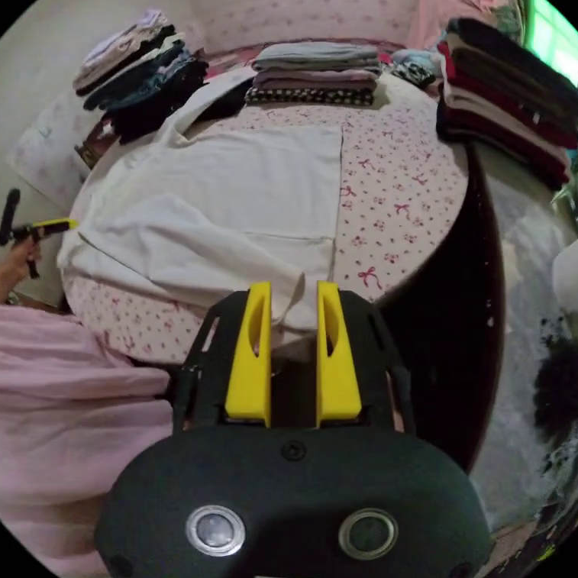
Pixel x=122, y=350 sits 34.0 centimetres from the camera.
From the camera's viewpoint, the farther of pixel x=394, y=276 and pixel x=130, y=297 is pixel x=130, y=297.
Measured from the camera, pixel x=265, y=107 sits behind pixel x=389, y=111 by 9.0 centimetres.
